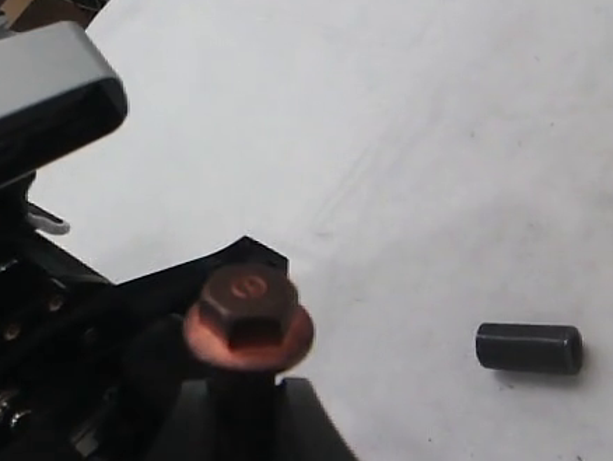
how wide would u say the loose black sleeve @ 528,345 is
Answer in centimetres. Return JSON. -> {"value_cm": 1.7}
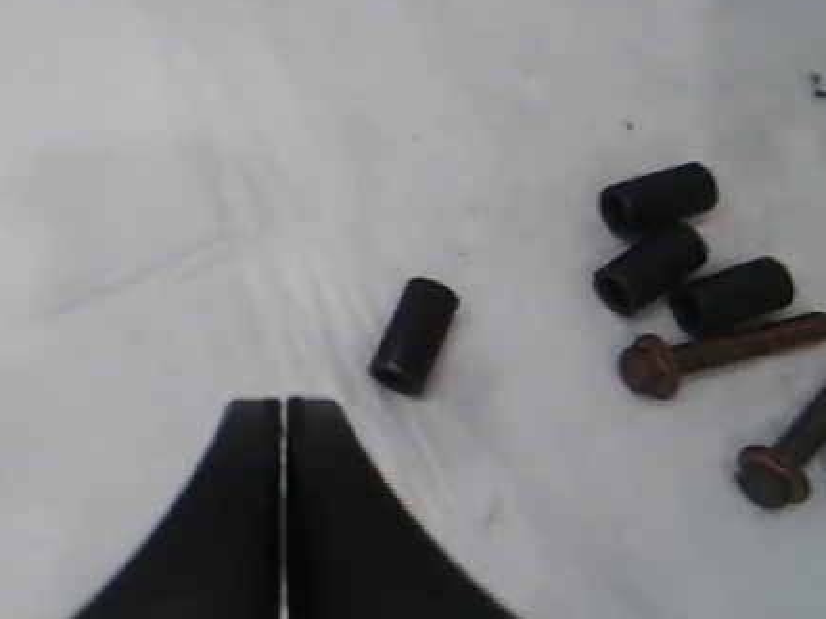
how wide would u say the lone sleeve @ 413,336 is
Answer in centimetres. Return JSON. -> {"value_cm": 1.7}
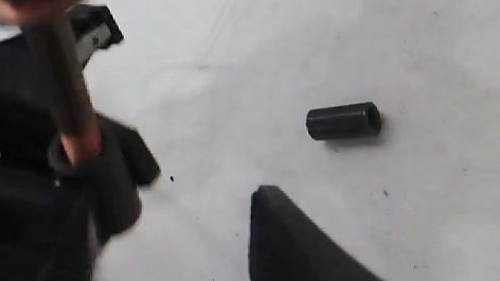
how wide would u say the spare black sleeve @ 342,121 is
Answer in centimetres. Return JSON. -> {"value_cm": 1.8}
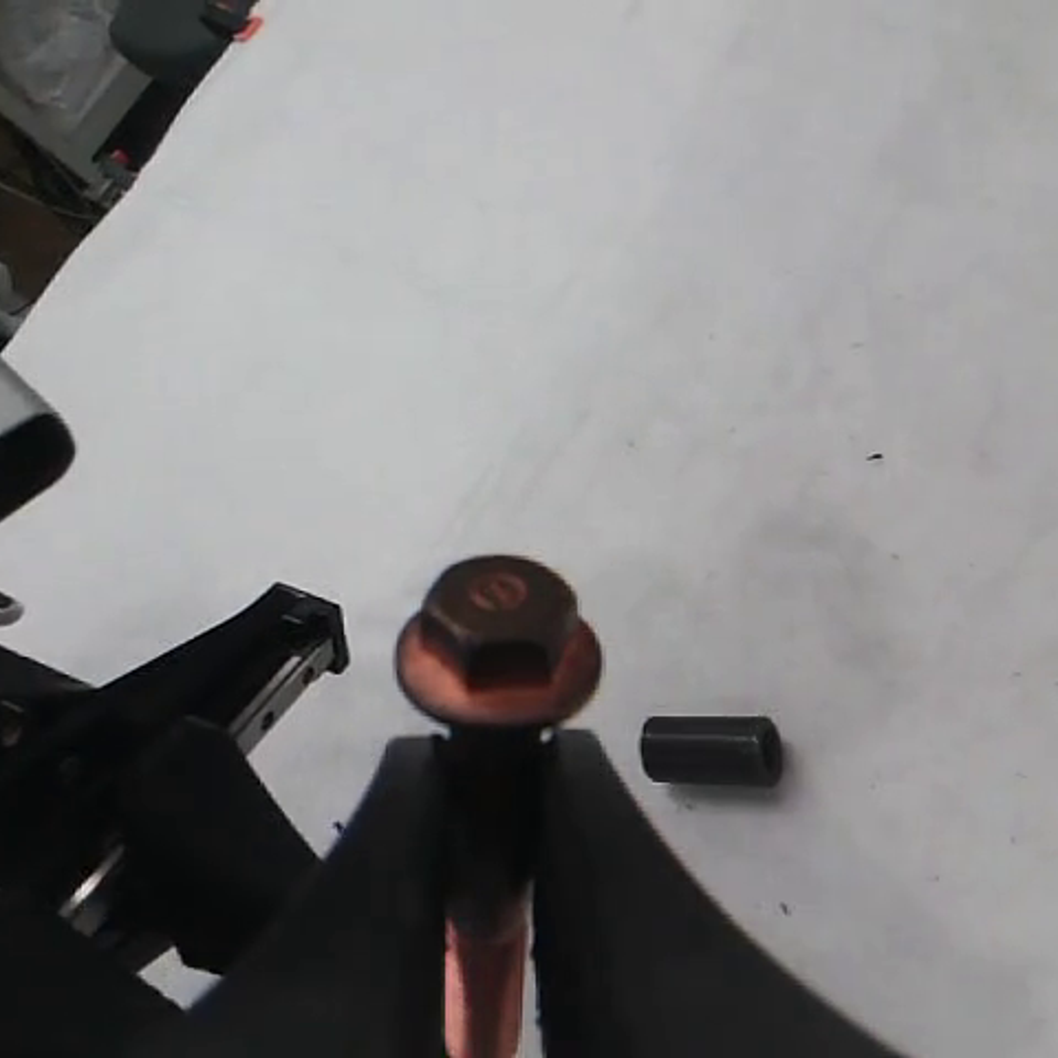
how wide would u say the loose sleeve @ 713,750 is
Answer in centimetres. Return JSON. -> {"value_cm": 1.7}
